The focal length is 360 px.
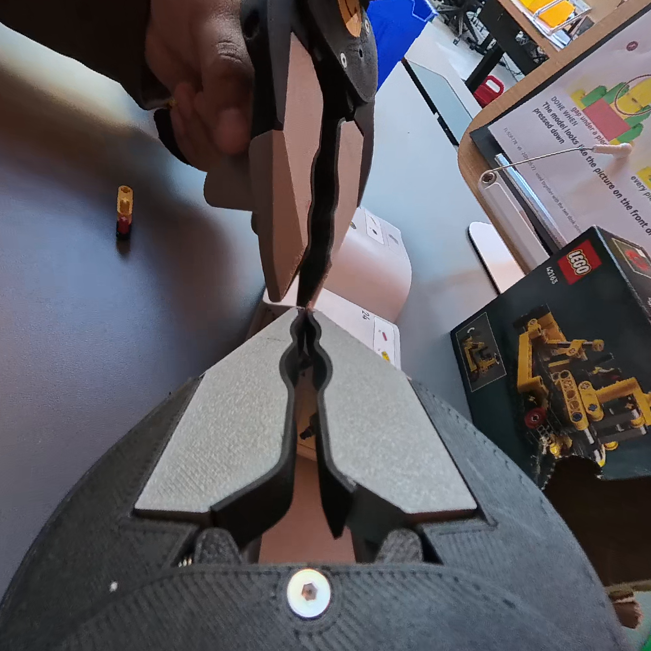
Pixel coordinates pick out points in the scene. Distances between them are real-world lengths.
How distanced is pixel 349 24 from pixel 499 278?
0.29 m

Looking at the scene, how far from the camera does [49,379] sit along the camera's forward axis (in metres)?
0.15

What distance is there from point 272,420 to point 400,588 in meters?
0.04

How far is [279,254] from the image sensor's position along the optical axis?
148mm

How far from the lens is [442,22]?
4.29 meters

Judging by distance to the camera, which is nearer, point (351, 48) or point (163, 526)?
point (163, 526)

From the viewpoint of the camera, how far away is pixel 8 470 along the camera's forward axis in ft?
0.43

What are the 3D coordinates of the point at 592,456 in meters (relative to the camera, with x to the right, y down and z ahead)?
(0.134, 0.068, 0.187)

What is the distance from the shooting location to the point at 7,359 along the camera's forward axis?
0.15m

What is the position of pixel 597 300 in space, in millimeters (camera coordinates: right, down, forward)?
(149, -12, 209)

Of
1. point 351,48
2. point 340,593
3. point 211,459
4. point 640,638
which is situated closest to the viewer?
point 340,593

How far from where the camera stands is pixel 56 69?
25.2 centimetres

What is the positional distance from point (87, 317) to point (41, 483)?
0.08 m

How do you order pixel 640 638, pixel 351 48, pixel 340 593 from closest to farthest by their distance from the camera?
pixel 340 593
pixel 351 48
pixel 640 638

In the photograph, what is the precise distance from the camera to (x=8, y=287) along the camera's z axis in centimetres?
16.5

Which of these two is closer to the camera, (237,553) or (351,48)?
(237,553)

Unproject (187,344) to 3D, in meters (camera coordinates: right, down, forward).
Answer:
(-0.076, 0.011, 0.193)

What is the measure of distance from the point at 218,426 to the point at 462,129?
64.5 centimetres

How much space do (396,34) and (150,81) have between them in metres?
0.31

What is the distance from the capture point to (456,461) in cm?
7.4

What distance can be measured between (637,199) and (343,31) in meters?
0.25

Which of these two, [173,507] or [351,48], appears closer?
[173,507]

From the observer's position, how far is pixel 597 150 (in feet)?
0.94
